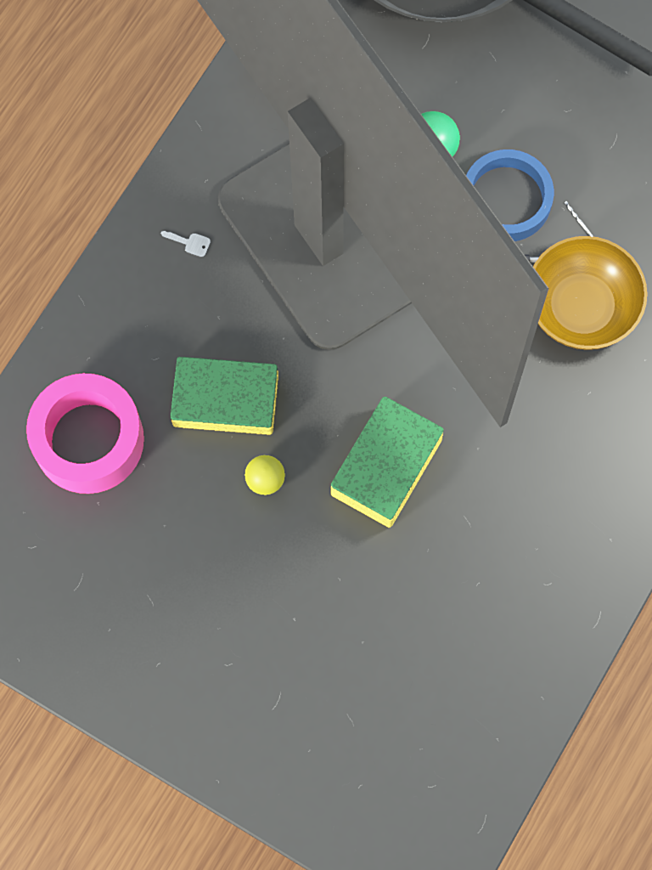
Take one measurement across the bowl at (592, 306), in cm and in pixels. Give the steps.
Actual size ≈ 11.9 cm
Opposite edges: (586, 236), (596, 349)
Size in pixels = √((596 - 586)² + (349 - 236)²) = 113 px
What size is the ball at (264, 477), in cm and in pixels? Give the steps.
Actual size ≈ 3.8 cm
Opposite edges: (264, 455), (264, 494)
Size in pixels = 494 - 455 = 39 px
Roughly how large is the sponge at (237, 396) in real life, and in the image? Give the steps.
Actual size ≈ 10.3 cm
Opposite edges: (173, 391), (275, 399)
Size in pixels = √((275 - 173)² + (399 - 391)²) = 102 px
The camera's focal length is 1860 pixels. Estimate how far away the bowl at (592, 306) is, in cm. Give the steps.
Distance = focal length × actual size / size in pixels = 1860 × 11.9 / 113 = 195.9 cm
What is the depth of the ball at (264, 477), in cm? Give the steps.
Distance = focal length × actual size / size in pixels = 1860 × 3.8 / 39 = 181.2 cm
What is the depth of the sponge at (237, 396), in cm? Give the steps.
Distance = focal length × actual size / size in pixels = 1860 × 10.3 / 102 = 187.8 cm
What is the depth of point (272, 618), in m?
1.841
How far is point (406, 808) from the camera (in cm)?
178.9
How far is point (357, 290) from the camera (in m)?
1.925
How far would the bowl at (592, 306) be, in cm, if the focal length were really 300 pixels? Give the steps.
Distance = focal length × actual size / size in pixels = 300 × 11.9 / 113 = 31.6 cm
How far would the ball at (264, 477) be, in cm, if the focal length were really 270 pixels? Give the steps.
Distance = focal length × actual size / size in pixels = 270 × 3.8 / 39 = 26.3 cm
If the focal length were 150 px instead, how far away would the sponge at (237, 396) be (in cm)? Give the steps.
Distance = focal length × actual size / size in pixels = 150 × 10.3 / 102 = 15.1 cm
